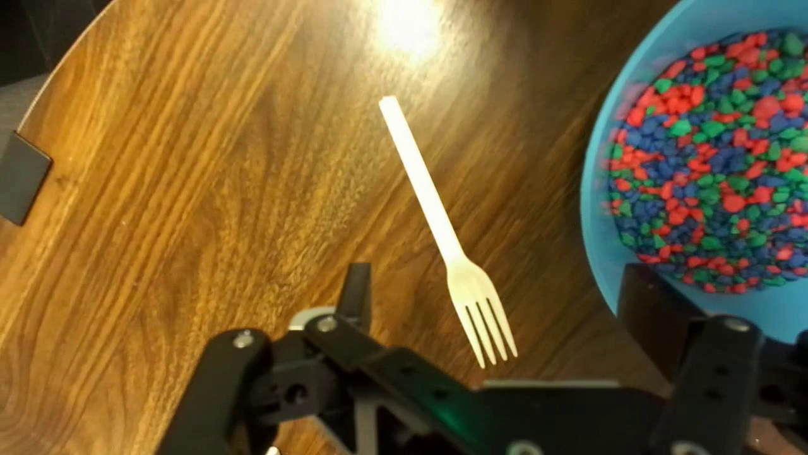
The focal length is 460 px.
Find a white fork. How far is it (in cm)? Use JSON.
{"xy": [472, 291], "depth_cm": 26.0}
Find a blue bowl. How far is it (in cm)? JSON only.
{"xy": [699, 21], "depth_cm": 18.5}
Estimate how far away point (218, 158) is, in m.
0.257
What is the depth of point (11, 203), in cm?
27.6
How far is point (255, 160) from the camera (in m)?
0.255
